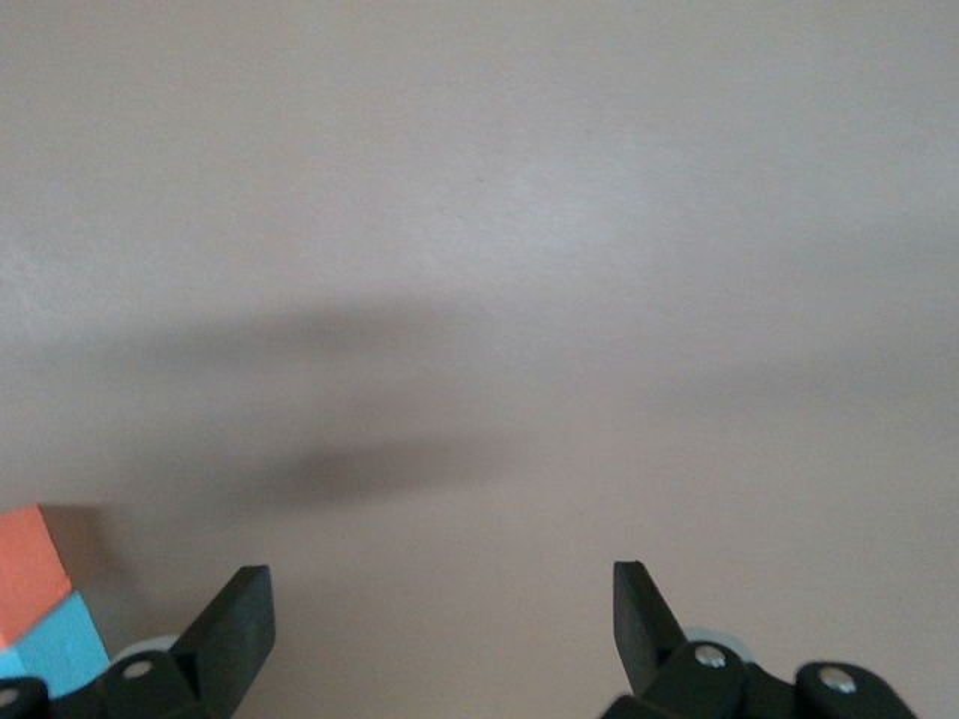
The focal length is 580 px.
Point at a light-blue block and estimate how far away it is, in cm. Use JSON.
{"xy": [62, 652], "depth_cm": 35.1}
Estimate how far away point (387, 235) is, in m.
0.357
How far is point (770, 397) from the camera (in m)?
0.393
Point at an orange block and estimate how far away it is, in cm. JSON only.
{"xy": [35, 583], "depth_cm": 35.0}
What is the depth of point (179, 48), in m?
0.331
